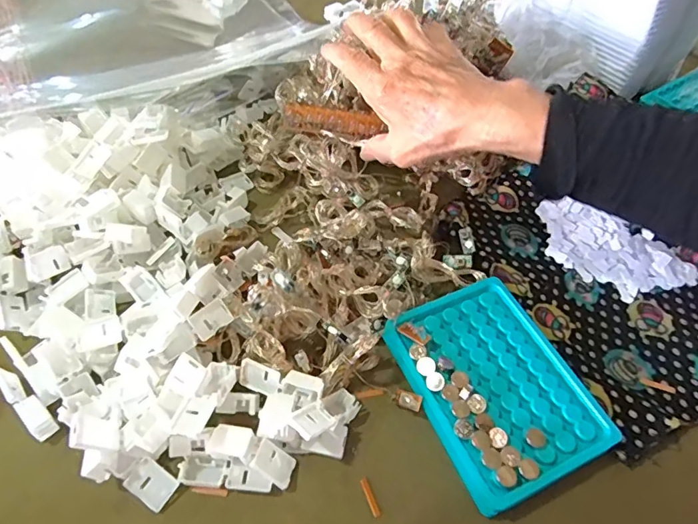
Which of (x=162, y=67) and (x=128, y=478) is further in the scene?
(x=162, y=67)

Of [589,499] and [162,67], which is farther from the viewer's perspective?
[162,67]

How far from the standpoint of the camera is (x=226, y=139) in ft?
1.448

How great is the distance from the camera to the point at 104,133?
37.7cm

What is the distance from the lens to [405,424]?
313 millimetres

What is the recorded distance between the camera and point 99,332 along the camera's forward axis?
31.9 cm

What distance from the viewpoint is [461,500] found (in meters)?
0.286

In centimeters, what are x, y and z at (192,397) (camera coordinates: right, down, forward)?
(-9.4, 8.2, 28.8)

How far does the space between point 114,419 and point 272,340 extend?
0.350 ft

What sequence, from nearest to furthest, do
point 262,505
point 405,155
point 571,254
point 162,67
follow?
point 262,505
point 405,155
point 571,254
point 162,67

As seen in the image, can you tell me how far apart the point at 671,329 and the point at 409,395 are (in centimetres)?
20.8

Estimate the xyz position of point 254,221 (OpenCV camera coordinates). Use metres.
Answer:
(-0.082, -0.035, 0.411)

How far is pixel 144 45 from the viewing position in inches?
21.81

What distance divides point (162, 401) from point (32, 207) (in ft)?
0.652

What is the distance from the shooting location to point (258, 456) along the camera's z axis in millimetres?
283

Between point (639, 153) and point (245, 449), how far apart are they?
290mm

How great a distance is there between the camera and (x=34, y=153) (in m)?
0.389

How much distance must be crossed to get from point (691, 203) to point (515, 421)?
16.6 centimetres

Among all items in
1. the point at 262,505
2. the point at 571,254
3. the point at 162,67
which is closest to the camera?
the point at 262,505

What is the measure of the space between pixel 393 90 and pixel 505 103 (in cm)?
7.8

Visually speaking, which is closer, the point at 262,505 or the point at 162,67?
the point at 262,505

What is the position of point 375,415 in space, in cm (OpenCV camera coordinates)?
(1.7, 10.2, 31.7)

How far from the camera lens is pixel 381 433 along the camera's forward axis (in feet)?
1.020
